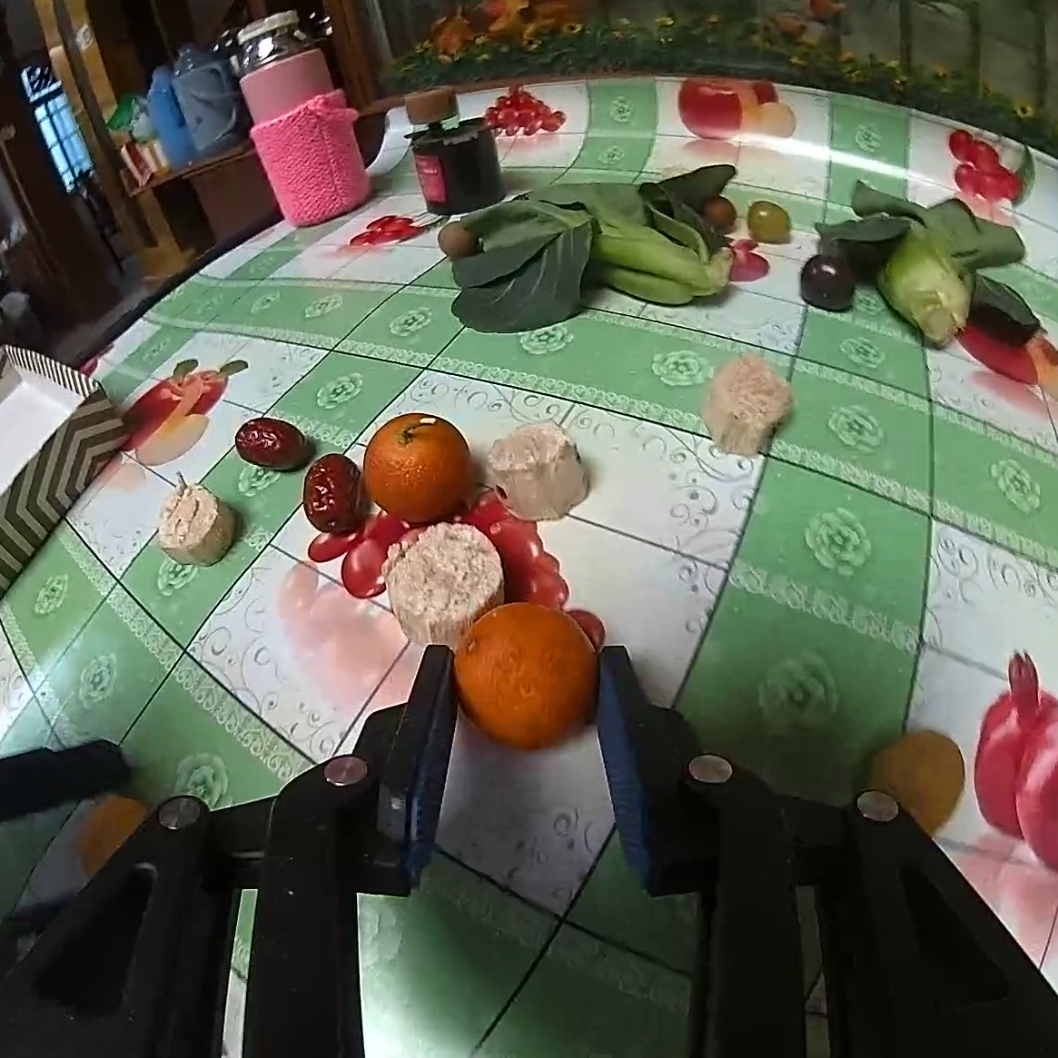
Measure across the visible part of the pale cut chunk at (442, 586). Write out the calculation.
Physical span ≈ 2.8 cm
Edge pixels: (392, 612), (499, 558)
Span in the image = √((499 − 392)² + (612 − 558)²) = 120 px
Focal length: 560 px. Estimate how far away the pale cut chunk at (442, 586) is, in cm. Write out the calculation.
Depth = focal length × physical span ÷ span in the image = 560 × 2.8 ÷ 120 = 13.1 cm
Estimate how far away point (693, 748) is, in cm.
8.5
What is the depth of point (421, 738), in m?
0.09
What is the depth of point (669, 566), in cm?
14.6
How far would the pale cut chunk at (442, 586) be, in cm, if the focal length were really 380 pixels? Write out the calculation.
Depth = focal length × physical span ÷ span in the image = 380 × 2.8 ÷ 120 = 8.9 cm
